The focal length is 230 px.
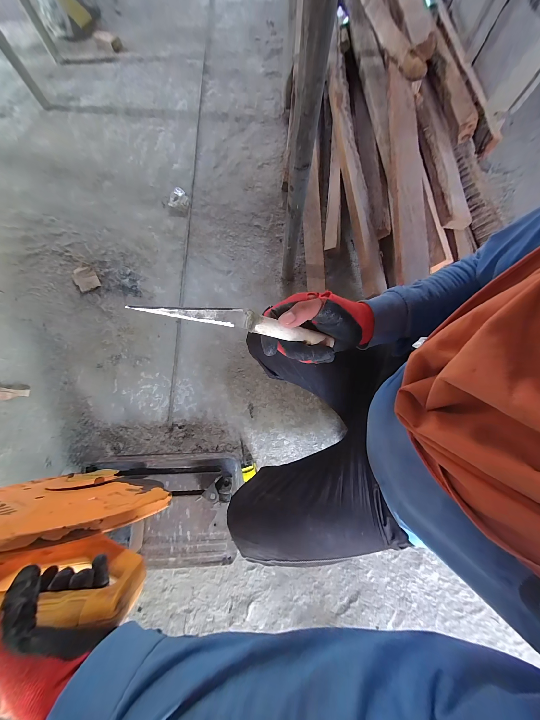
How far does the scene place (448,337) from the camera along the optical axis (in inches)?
8.29

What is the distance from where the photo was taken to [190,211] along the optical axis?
3.215 feet

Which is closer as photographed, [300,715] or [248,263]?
[300,715]

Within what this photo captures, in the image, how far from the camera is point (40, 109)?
115.0 cm

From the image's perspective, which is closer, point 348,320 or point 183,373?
point 348,320

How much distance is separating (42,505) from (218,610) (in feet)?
1.955

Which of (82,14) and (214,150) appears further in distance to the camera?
(82,14)

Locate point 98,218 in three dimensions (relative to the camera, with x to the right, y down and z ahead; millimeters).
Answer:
(-726, -601, 984)

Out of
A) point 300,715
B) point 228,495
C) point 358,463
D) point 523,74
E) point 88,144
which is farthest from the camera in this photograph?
point 88,144

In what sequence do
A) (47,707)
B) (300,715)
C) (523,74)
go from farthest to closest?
(523,74), (47,707), (300,715)

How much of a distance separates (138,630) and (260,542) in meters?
0.230

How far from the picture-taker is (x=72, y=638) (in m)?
0.216

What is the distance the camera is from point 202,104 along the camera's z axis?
1.138 m

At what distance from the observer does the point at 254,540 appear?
1.406 feet

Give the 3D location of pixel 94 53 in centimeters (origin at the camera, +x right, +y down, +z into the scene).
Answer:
(-96.0, -168.1, 127.2)

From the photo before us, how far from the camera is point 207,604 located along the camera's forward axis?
2.121ft

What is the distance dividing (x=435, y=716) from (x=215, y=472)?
0.594 m

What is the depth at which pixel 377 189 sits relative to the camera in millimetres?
880

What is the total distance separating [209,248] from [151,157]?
55.2 cm

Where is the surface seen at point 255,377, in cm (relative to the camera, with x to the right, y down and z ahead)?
(-5.2, 6.1, 81.6)

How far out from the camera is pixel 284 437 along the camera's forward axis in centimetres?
76.7

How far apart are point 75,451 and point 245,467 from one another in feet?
1.825

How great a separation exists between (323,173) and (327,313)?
1201mm
